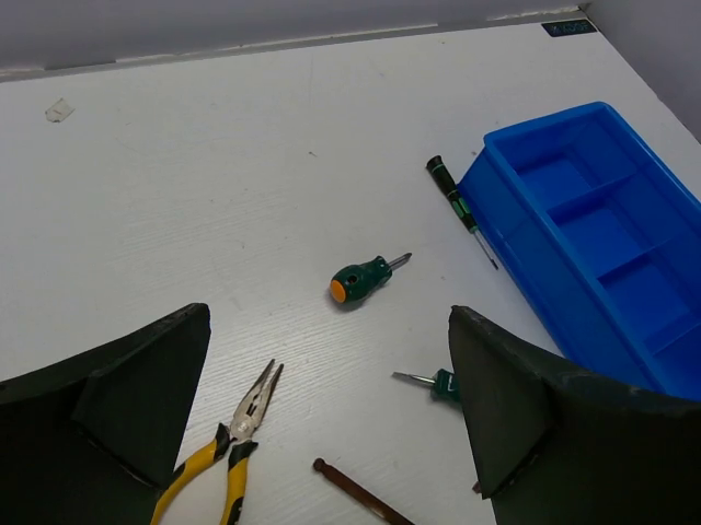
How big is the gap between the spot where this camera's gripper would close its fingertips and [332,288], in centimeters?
24.4

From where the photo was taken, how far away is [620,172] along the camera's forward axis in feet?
1.67

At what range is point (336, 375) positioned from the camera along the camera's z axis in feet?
1.25

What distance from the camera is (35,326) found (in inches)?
13.67

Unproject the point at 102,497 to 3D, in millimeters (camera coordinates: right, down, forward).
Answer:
(-49, 47, 86)

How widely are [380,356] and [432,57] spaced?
1.444 ft

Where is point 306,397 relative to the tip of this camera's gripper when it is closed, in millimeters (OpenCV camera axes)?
(-25, 95, 217)

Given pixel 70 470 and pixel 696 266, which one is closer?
pixel 70 470

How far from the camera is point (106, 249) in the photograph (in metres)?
0.39

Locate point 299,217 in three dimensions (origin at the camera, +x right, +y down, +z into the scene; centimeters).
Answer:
(-4.4, -5.1, 44.4)

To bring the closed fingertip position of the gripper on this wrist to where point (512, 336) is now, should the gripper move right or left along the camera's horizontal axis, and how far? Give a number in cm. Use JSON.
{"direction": "right", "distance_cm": 4.9}

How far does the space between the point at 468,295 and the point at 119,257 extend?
0.34m

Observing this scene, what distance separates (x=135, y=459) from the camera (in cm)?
9.9

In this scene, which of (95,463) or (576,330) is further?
(576,330)

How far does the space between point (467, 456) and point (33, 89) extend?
0.56 meters

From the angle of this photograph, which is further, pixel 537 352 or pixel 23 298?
pixel 23 298

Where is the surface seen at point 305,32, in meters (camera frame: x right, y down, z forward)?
(-0.050, -0.318, 0.578)

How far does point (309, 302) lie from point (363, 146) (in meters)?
0.21

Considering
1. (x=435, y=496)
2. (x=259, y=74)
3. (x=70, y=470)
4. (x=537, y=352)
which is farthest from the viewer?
(x=259, y=74)

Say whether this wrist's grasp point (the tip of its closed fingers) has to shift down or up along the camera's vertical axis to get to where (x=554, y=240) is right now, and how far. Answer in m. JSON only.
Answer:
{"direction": "up", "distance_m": 0.041}

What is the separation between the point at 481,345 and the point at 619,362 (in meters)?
0.34

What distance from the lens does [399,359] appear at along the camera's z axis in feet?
1.31

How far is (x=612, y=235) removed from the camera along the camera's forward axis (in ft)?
1.70

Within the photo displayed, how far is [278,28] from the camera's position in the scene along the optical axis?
558 mm

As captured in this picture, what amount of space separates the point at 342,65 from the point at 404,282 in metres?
0.31

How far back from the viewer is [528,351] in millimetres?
99

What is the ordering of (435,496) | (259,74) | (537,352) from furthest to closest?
(259,74) > (435,496) > (537,352)
